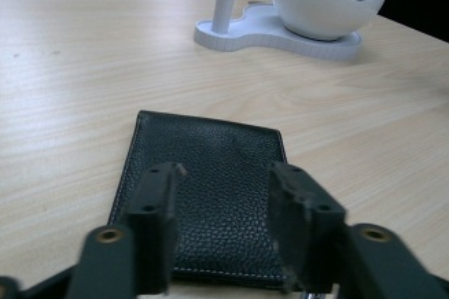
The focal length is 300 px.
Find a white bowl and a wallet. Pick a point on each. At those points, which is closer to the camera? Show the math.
White bowl: pixel (323, 19), depth ≈ 34.8 cm
Wallet: pixel (225, 151), depth ≈ 18.5 cm
Compare the depths: 18.5 < 34.8
Closer to the camera: wallet
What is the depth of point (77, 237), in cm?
14.4
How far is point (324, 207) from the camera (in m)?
0.074
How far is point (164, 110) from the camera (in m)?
0.236
